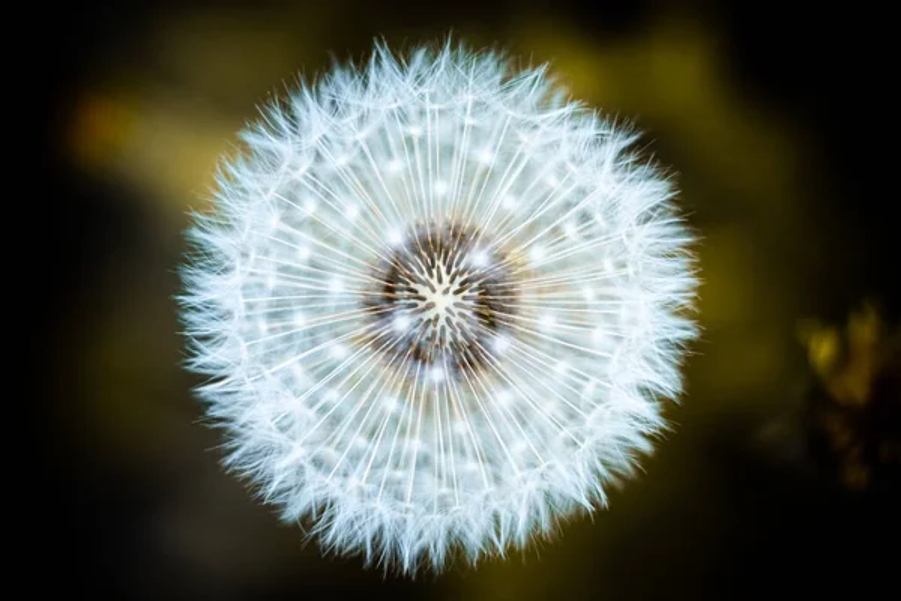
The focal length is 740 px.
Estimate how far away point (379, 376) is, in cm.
6.4
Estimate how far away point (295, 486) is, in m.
0.068
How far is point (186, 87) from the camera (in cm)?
7.3
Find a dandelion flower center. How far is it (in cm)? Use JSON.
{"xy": [442, 299], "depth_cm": 6.3}
